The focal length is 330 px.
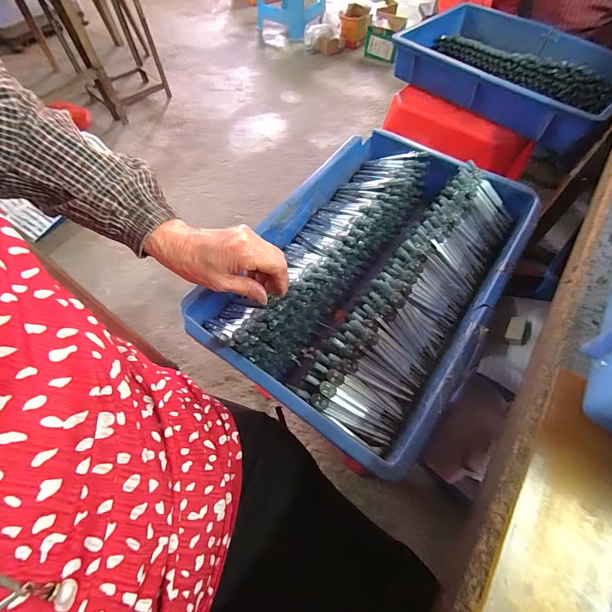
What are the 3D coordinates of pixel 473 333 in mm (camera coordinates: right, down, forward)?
(176, 29, 343)

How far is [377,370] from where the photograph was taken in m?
0.352

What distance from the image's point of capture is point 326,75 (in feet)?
5.533

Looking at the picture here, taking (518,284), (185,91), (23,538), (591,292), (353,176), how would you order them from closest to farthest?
1. (23,538)
2. (591,292)
3. (353,176)
4. (518,284)
5. (185,91)

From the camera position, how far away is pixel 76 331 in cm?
19.3

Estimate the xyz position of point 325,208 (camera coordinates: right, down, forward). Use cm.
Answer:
(3.0, -14.9, 49.9)

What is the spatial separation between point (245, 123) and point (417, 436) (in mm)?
1601

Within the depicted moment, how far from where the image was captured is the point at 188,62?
179.6cm

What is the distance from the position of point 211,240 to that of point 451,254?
0.297 meters

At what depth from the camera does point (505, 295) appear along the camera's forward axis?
3.207 ft

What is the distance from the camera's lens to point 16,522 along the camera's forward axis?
0.147 meters

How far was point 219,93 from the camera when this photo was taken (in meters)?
1.630

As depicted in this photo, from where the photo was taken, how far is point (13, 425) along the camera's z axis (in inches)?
6.00

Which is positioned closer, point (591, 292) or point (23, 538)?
point (23, 538)

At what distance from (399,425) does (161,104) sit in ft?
6.179

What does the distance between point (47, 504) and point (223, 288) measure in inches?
8.25

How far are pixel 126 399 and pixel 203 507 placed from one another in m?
0.127

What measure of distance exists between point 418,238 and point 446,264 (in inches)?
1.99

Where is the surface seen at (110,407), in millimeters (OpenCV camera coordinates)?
(-114, 59, 191)

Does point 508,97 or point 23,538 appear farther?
point 508,97

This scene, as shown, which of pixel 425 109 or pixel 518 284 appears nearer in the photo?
pixel 425 109

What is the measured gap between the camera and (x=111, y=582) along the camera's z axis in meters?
0.181

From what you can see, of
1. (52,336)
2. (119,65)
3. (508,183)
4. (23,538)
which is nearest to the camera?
(23,538)
